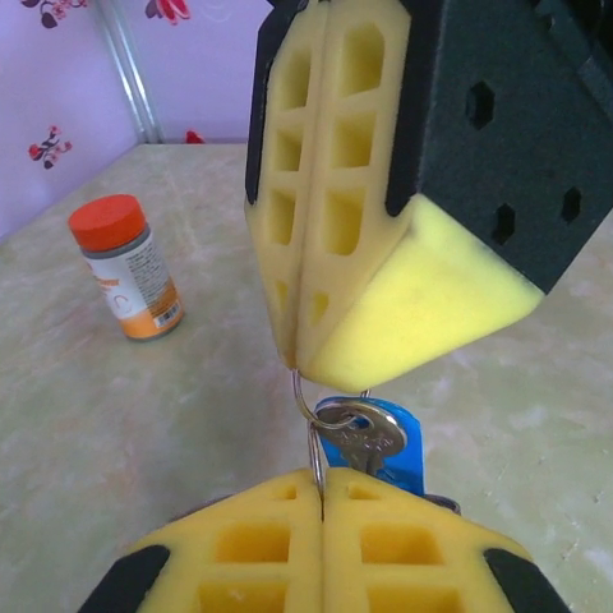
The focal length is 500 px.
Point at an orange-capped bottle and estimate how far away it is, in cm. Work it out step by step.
Pixel: (109, 226)
Endpoints: (96, 199), (163, 333)
Apparent span = sqrt((163 - 96)^2 + (333 - 199)^2) = 150 px
True span: about 11.4 cm
Depth = focal length * true span / apparent span = 500 * 11.4 / 150 = 38.0 cm
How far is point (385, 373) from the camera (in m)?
0.089
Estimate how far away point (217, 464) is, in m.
0.311
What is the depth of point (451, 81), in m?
0.062
